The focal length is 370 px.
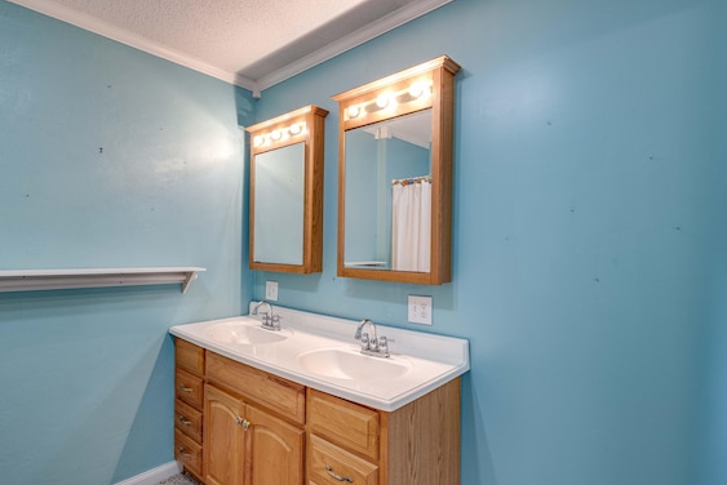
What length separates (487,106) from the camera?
4.96 ft

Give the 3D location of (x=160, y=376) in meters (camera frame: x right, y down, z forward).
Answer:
(-1.16, 0.76, 2.04)

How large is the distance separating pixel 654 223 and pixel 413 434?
1.00 meters

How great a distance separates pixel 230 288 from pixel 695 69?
2.36 meters

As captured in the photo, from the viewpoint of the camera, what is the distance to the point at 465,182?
155 centimetres

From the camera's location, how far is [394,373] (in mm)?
1481

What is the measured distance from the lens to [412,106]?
1.60m

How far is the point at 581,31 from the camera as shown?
1.31 metres

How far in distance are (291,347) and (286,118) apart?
1.31 meters

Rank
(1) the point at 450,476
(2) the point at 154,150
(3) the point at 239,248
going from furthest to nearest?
(3) the point at 239,248 → (2) the point at 154,150 → (1) the point at 450,476

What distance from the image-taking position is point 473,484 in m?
1.44

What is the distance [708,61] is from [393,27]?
1.22 m

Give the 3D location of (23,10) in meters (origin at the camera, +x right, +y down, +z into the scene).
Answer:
(-1.53, -1.04, 1.63)

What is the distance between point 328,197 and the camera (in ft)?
6.82

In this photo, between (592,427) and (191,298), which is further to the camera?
(191,298)

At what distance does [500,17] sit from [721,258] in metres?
1.12

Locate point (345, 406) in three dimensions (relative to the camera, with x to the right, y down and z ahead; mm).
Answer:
(-62, 550, 1214)

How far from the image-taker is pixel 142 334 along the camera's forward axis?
77.7 inches

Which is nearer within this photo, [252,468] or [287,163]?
[252,468]

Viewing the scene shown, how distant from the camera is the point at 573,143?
1.30 metres

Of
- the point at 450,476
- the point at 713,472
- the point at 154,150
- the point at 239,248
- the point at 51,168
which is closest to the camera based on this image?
the point at 713,472

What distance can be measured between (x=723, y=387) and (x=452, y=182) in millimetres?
1047

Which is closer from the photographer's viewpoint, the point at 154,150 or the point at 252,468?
the point at 252,468
